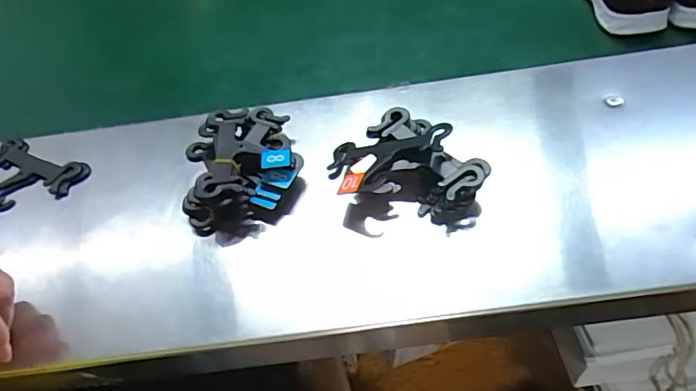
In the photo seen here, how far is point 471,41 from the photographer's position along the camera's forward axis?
0.61m

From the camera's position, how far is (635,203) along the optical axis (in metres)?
0.52

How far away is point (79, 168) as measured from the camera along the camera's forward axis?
0.44 meters

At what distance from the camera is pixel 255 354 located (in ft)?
1.11

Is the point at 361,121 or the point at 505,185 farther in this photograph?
the point at 505,185

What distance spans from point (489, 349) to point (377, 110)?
0.65 metres

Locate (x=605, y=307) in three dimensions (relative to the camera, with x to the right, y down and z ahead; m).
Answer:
(0.171, 0.075, 0.342)

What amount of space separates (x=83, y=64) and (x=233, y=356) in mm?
1469

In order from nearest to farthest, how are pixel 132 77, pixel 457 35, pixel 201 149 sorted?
pixel 201 149 < pixel 457 35 < pixel 132 77

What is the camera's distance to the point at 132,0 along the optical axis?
134.8 centimetres

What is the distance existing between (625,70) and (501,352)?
2.068ft

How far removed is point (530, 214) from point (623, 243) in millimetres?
98

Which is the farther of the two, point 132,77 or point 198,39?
point 132,77

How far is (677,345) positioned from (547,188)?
0.32 meters

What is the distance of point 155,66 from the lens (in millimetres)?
1464

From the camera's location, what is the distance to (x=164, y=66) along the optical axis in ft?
4.62

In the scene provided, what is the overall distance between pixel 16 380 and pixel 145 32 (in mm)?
1257

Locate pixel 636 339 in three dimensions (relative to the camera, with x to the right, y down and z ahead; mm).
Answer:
(355, 178, 635)

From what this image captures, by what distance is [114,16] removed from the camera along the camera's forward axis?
1384 mm

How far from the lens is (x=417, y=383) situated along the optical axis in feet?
3.02

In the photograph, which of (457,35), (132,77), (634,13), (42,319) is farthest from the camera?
(132,77)

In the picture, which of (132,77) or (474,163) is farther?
(132,77)

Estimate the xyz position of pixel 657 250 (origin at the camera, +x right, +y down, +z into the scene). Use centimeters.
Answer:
(31.7, 5.7, 52.8)
